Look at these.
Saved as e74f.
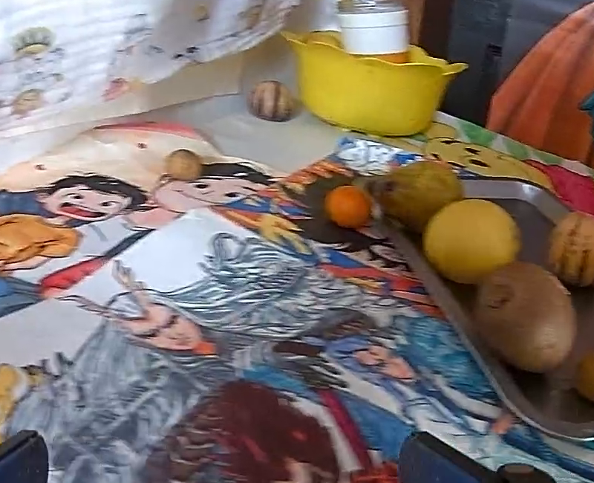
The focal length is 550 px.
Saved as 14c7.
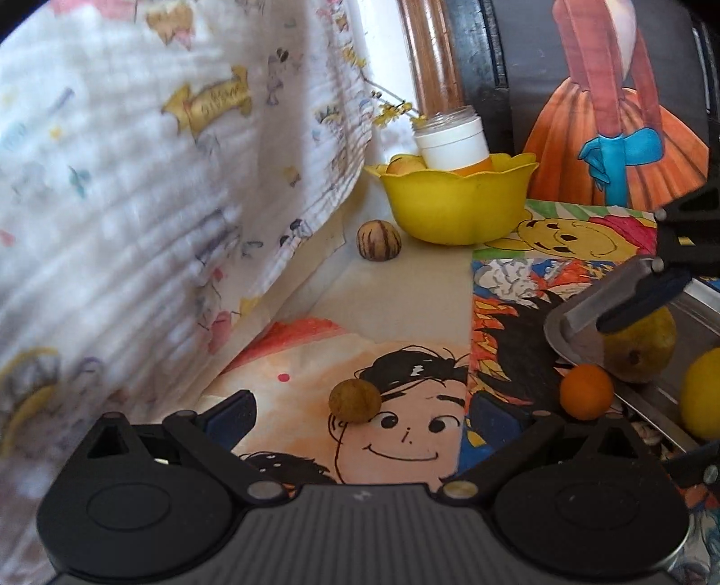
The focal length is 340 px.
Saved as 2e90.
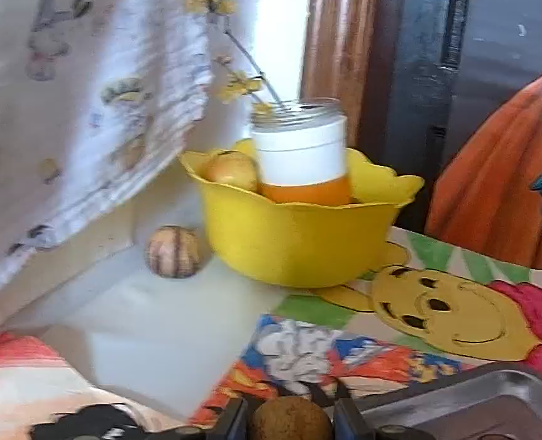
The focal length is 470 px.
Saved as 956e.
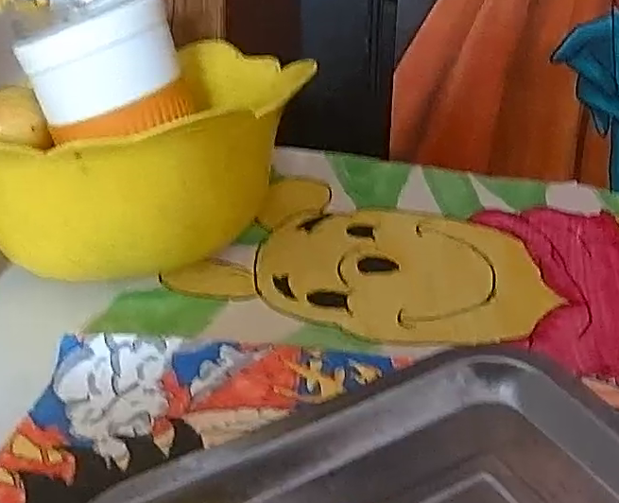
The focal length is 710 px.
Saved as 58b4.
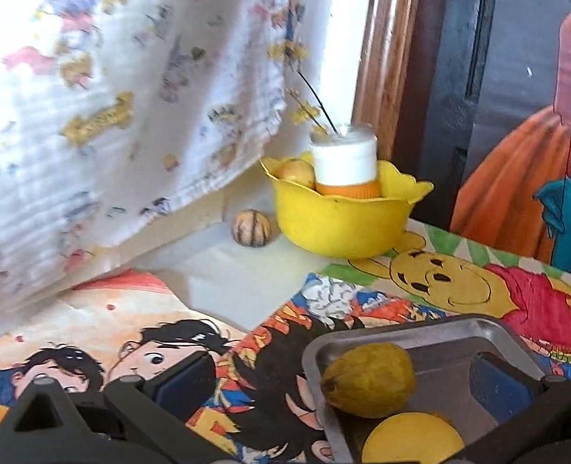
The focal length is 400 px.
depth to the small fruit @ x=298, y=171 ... 50 cm.
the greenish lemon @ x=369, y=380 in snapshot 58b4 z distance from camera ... 24 cm.
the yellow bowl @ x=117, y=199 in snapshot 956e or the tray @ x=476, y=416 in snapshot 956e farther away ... The yellow bowl.
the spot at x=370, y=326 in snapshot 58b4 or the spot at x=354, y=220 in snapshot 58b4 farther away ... The spot at x=354, y=220 in snapshot 58b4.
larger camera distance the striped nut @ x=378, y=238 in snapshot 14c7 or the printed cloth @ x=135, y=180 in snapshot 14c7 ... The striped nut.
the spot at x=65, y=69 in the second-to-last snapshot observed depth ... 33 cm.
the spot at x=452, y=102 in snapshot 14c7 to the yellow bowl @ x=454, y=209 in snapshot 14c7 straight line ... 25 cm.
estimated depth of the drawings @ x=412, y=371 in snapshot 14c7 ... 22 cm.
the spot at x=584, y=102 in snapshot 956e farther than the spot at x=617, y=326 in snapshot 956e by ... 33 cm.
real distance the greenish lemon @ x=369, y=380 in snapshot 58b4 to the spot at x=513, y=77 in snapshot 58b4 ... 69 cm.
